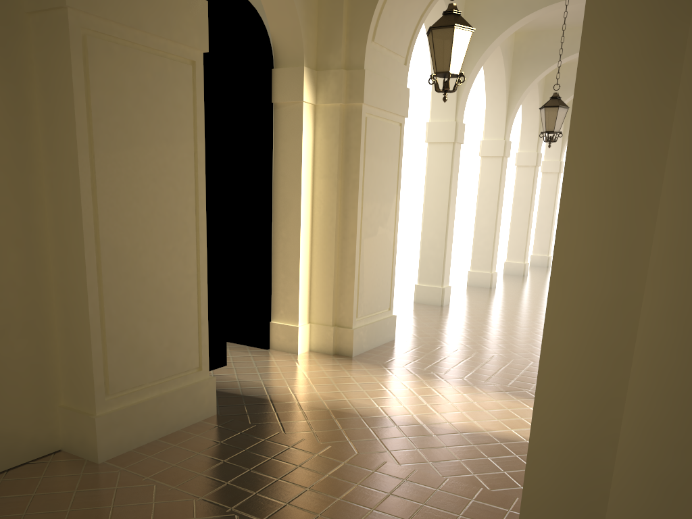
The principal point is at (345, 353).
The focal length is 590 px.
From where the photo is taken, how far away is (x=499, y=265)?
2326cm

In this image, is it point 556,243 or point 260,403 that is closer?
point 556,243

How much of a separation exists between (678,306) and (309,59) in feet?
24.5

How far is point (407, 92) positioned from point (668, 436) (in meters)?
8.35

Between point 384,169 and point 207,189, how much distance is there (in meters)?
2.90

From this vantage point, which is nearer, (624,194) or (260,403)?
(624,194)

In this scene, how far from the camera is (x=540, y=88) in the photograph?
18306 mm

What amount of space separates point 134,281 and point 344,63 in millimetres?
4773

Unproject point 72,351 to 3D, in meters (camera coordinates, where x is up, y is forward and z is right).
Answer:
(0.02, 5.08, -2.35)

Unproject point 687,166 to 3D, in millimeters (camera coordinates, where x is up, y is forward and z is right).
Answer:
(560, 1770, 1022)

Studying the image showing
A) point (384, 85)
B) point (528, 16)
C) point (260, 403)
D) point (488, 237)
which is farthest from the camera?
point (488, 237)

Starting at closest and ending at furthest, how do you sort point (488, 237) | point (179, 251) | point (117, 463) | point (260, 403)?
point (117, 463) < point (179, 251) < point (260, 403) < point (488, 237)

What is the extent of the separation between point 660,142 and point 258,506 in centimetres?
353

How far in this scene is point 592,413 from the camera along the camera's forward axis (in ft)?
9.91

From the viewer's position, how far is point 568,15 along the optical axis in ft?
44.9

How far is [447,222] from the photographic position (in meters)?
13.2

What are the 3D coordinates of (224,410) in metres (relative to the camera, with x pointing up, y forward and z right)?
(-0.62, 6.52, -1.34)

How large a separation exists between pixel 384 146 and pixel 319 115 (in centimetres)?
111

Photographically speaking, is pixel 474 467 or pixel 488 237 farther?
pixel 488 237

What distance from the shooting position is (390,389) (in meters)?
7.48

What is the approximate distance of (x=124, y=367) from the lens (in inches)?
208

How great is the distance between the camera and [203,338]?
20.0 ft

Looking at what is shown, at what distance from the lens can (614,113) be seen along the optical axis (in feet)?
8.88
